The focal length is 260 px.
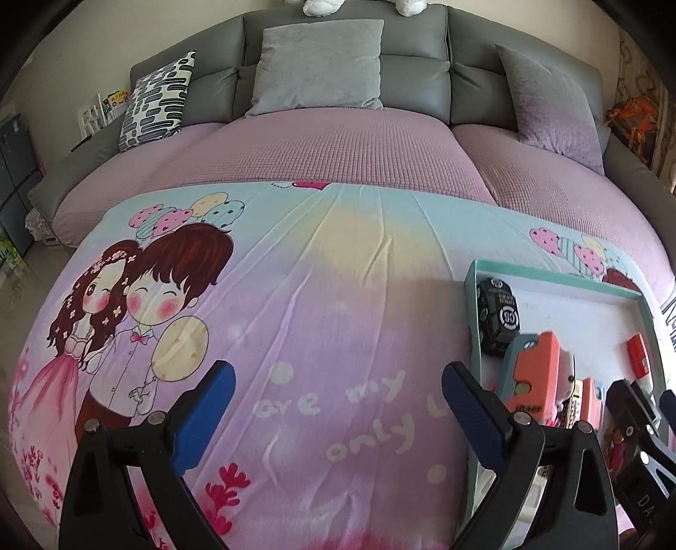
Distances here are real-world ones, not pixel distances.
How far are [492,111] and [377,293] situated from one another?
83.2 cm

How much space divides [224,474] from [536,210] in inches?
21.43

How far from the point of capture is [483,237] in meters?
0.257

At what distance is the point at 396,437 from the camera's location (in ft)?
0.496

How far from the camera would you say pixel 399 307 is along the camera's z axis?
21.0 centimetres

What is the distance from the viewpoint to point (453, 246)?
0.814ft

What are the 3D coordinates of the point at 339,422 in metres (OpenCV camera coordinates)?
(0.002, 0.088, 0.160)

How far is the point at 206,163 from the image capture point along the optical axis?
443 millimetres

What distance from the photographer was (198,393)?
8.1cm

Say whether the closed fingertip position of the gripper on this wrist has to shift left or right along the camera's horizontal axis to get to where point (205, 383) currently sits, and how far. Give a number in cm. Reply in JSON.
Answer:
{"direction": "left", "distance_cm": 5.1}

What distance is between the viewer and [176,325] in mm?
207

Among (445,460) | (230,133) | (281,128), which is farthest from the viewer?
(230,133)

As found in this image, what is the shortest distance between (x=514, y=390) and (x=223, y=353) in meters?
0.212

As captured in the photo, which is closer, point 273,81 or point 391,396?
point 391,396

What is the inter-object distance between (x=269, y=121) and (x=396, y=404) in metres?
0.683

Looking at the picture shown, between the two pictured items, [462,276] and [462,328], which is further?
[462,276]

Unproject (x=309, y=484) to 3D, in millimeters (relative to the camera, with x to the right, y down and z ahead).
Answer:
(-18, 124, 134)

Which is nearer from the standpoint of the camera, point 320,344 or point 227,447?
point 227,447

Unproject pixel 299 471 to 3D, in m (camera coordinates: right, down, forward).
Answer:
(-0.024, 0.117, 0.140)

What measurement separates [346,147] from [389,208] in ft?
0.702

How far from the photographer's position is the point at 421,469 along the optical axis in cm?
13.6

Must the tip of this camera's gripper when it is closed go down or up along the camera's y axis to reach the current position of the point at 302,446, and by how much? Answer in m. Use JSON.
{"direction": "down", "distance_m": 0.069}

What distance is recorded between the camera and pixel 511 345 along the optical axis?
0.499 feet

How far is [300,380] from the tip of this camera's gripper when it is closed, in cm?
6.2

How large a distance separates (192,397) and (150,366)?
0.160 meters

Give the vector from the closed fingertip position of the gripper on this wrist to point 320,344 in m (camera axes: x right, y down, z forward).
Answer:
(-0.012, 0.005, 0.064)

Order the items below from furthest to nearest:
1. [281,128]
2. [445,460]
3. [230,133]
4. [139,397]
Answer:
1. [230,133]
2. [281,128]
3. [139,397]
4. [445,460]
